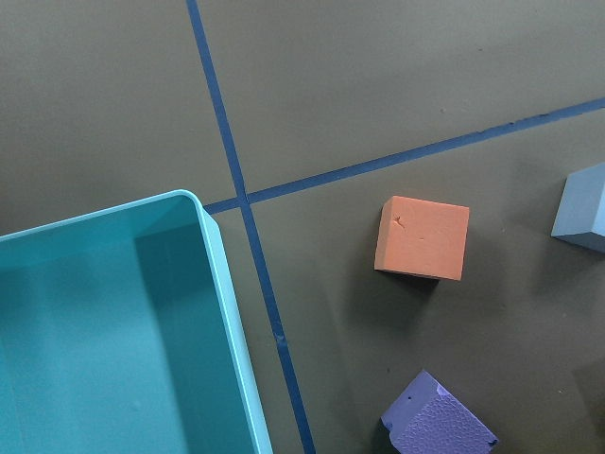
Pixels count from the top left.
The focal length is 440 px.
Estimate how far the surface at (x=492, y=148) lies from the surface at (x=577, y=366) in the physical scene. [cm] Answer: 21.5 centimeters
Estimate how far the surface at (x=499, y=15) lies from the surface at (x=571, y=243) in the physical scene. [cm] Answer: 22.9 centimeters
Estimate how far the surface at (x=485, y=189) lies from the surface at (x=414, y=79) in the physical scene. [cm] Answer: 12.4 centimeters
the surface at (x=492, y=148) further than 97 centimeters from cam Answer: No
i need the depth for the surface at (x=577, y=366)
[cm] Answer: 40.0 centimeters
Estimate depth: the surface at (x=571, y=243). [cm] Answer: 40.8 centimeters
